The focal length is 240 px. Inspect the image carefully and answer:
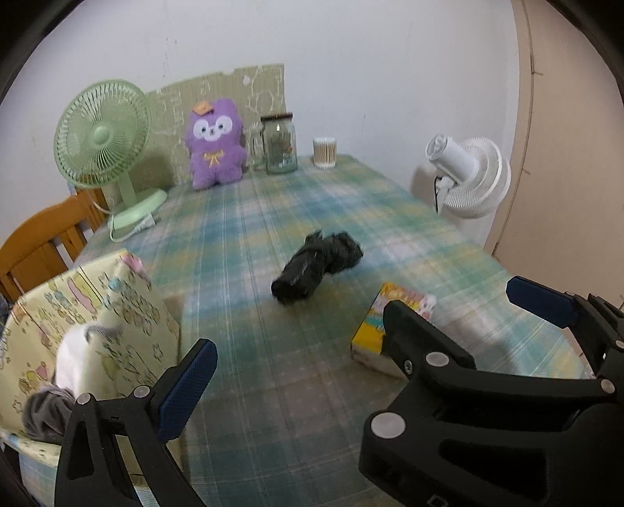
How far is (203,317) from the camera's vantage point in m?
0.21

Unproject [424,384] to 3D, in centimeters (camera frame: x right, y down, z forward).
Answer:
(3.1, 3.2, 5.8)

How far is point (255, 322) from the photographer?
0.21m

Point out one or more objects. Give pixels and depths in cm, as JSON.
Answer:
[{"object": "patterned board", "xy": [261, 87], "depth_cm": 45.7}]

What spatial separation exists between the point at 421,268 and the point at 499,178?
0.52 m

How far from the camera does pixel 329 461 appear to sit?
0.12 meters

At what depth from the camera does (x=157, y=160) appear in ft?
1.57

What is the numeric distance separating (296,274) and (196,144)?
1.446 feet

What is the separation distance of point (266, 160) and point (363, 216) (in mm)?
287

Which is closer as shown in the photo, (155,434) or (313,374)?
(155,434)

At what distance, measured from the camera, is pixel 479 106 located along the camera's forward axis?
23.86 inches

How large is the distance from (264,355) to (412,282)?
16.5 cm

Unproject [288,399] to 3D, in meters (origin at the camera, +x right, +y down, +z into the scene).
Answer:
(-0.019, 0.091, 0.156)

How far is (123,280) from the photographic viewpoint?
4.74 inches

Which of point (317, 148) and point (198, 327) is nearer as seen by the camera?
point (198, 327)

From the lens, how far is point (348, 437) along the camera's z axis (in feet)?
0.43

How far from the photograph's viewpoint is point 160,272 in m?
0.27

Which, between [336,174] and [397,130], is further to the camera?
[397,130]
